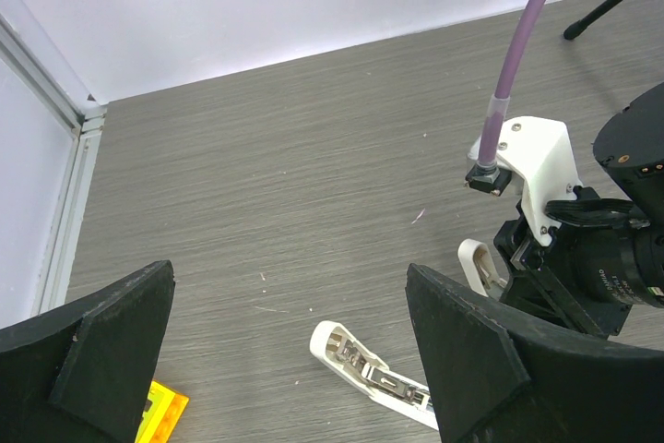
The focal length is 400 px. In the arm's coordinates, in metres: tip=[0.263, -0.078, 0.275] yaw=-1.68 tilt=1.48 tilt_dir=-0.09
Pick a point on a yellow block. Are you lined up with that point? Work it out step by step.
Yellow block: at (167, 403)
Spot straight below the gripper: (338, 403)
Error right in the picture ≈ -0.152 m
Error up in the picture ≈ -0.001 m
Picture right, in the arm's axes = (cos(yaw), sin(yaw)) = (cos(-1.68), sin(-1.68)) = (-0.109, -0.994)
Picture up, in the arm's axes = (-sin(yaw), cos(yaw)) = (0.994, -0.109)
Move = error right × picture right + error up × picture up = -0.152 × (-0.109, -0.994) + (-0.001) × (0.994, -0.109) = (0.016, 0.151) m
New position = tip + move = (0.263, -0.078) + (0.016, 0.151) = (0.279, 0.073) m
Length of the move = √(0.016² + 0.151²) = 0.152 m
Lined up (within 0.02 m)? 0.152 ≥ 0.02, so no
